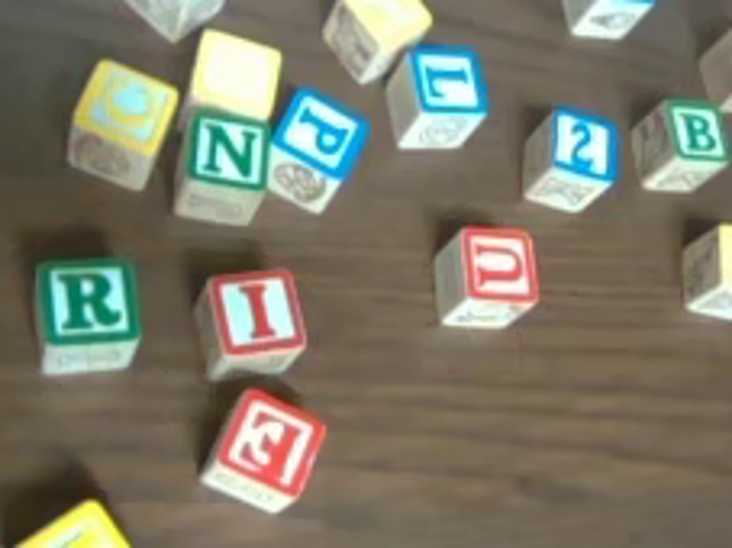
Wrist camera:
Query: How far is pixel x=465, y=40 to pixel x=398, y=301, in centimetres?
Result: 13.6
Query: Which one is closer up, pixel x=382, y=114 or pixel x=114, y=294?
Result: pixel x=114, y=294
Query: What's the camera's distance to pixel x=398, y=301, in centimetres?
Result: 42.0
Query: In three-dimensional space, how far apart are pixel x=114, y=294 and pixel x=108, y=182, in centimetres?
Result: 6.3
